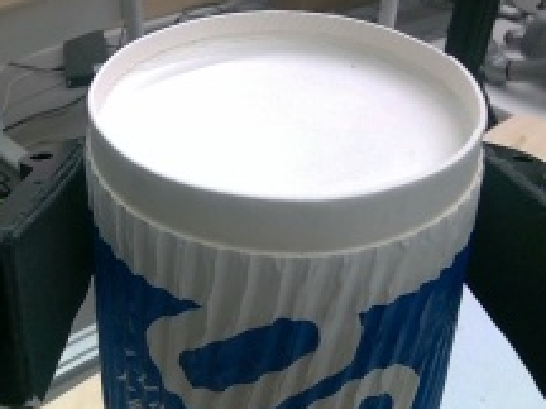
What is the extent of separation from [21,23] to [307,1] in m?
1.35

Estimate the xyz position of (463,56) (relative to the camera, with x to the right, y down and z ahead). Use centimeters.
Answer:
(48.8, -38.2, 143.1)

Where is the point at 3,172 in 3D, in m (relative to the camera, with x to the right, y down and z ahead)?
(-0.836, -0.097, 1.628)

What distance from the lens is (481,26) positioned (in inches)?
54.43

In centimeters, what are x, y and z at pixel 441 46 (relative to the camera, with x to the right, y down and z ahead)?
(71.6, -68.1, 237.7)

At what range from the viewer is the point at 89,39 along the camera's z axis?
7.042ft

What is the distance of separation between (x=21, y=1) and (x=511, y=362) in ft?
3.70

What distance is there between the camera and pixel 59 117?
6.189ft

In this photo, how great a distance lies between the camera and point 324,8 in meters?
2.56

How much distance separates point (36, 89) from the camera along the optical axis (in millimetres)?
2020

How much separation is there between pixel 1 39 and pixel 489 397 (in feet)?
5.28

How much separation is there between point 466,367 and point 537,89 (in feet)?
6.06

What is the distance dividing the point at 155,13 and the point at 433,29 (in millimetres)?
1306

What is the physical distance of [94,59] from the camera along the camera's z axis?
206.4 centimetres

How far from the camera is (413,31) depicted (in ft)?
8.13

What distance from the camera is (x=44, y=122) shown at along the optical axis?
1.85 meters

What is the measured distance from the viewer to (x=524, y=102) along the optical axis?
1.99m
